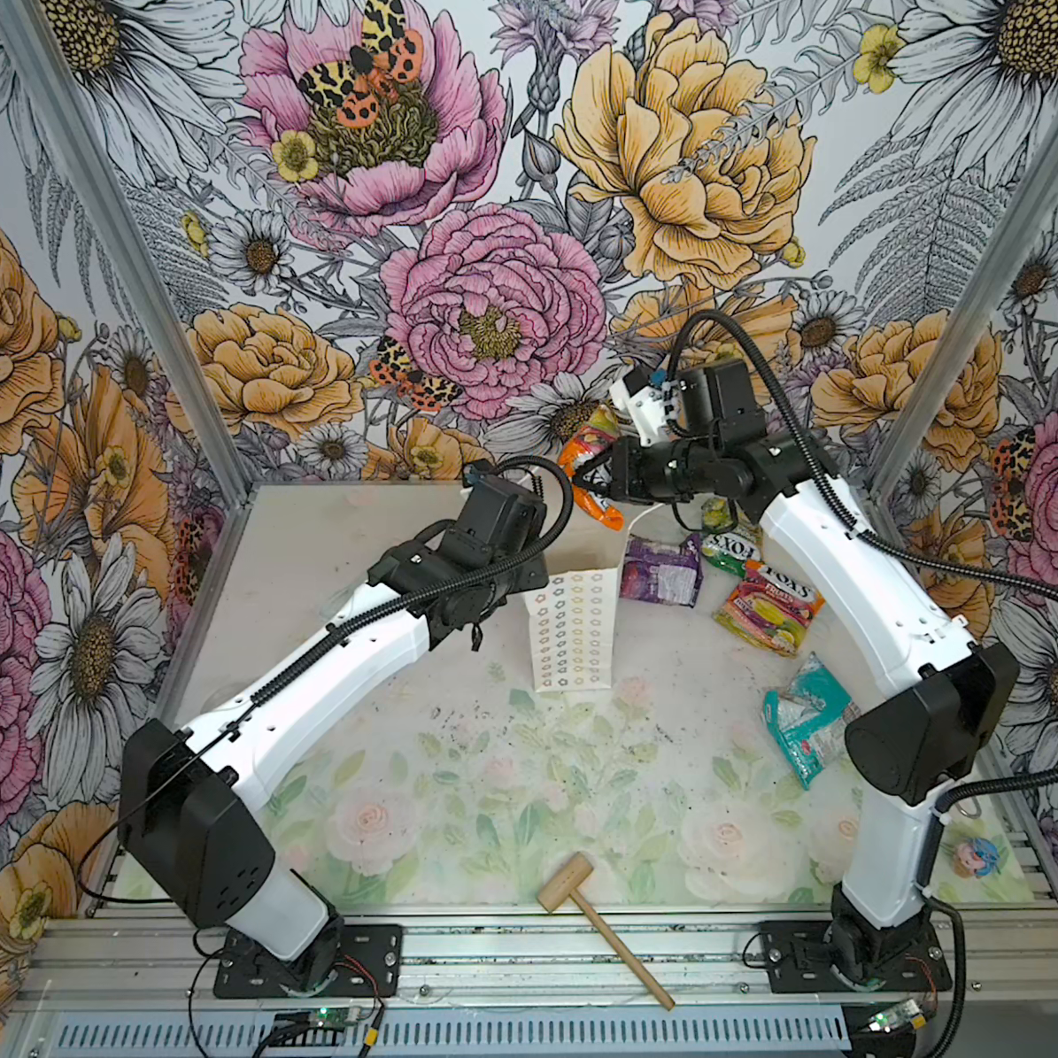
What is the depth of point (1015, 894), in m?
0.81
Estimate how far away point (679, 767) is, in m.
0.91
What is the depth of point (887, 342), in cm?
105.5
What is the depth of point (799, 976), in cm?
74.1
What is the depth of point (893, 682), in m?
0.51
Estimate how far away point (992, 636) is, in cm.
98.5
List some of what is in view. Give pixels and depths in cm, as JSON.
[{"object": "wooden mallet", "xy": [567, 880], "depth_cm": 79.3}]
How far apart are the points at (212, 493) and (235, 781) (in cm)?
89.1
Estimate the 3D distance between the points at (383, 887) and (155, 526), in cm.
62.0
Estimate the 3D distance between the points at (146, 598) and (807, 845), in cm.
96.9
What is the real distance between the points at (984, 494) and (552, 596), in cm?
69.6
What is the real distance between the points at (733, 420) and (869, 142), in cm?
51.3
